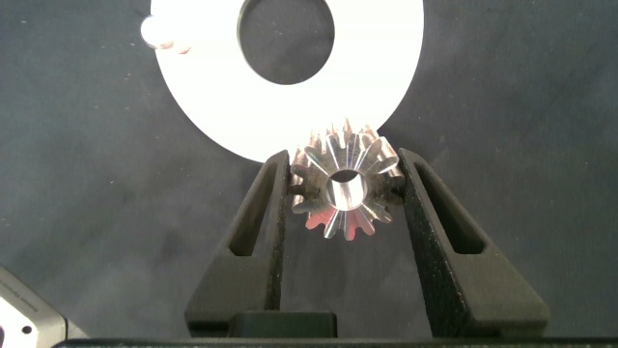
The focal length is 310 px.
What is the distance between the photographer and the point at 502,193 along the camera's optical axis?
18.1 cm

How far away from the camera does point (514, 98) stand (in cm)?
16.6

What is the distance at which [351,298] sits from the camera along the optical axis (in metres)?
0.208

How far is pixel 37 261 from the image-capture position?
0.708ft

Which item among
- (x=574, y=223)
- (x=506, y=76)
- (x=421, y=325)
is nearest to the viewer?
(x=506, y=76)

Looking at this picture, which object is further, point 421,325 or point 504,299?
point 421,325

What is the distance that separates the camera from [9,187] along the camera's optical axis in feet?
0.659

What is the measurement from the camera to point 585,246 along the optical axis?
18.7 centimetres

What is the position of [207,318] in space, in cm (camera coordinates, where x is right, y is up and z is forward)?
(-2.2, -2.9, 6.4)

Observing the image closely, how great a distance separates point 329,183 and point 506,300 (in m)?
0.066

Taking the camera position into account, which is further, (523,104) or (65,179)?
(65,179)

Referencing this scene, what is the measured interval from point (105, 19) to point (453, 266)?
0.204 m

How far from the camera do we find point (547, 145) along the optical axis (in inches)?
6.76

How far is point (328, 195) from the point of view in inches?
4.53

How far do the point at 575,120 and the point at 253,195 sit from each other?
7.02 inches

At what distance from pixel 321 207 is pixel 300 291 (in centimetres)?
11.4

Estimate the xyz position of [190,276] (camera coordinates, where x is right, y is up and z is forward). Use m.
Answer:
(-0.083, -0.069, 0.212)

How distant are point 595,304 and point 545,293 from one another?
0.105 feet

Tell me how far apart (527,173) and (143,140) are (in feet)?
0.736

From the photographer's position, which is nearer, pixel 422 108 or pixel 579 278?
pixel 422 108

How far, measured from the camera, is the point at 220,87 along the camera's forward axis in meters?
0.167

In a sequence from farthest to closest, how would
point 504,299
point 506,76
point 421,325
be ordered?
1. point 421,325
2. point 506,76
3. point 504,299

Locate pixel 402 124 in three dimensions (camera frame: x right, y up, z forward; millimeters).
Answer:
(49, 28, 173)
